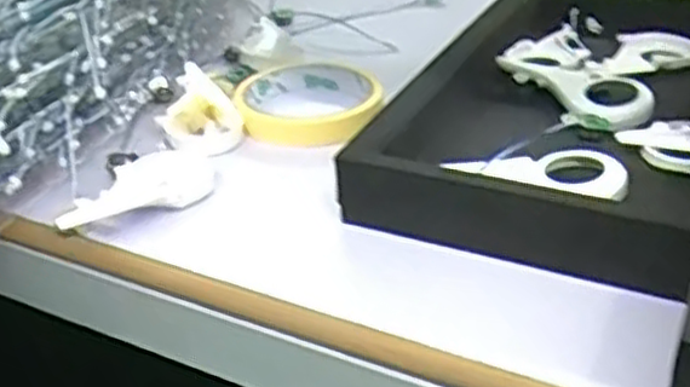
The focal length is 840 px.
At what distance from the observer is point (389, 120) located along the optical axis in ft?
1.406

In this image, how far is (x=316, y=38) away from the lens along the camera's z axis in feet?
2.066

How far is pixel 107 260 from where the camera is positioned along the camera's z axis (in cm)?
40.9

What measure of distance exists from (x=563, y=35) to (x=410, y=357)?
318 millimetres

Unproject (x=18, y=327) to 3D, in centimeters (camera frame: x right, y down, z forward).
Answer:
(-36.2, 14.8, 92.6)

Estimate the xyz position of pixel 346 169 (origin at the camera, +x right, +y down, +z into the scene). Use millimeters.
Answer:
(1, -11, 396)

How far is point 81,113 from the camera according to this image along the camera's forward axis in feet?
1.548

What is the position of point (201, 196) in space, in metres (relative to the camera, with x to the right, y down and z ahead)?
(-0.075, 0.002, 0.437)

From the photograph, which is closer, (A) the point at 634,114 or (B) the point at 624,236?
(B) the point at 624,236

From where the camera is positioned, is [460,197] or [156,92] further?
[156,92]

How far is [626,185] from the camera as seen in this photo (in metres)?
0.386

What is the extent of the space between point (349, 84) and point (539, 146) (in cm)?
16.0

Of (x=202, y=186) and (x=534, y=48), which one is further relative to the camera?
(x=534, y=48)

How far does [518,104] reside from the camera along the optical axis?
1.624ft

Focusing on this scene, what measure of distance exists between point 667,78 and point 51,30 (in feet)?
1.196

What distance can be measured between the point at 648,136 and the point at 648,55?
123 millimetres

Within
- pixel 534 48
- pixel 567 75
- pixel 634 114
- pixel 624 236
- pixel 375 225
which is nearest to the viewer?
pixel 624 236

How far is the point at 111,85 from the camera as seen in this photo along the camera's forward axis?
1.655 feet

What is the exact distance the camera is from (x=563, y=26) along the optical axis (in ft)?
1.923

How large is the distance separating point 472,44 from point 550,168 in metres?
0.138

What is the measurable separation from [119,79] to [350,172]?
19.1 cm

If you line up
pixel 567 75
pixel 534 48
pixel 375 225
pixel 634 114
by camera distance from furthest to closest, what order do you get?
pixel 534 48, pixel 567 75, pixel 634 114, pixel 375 225

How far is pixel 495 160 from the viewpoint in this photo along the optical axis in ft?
1.345
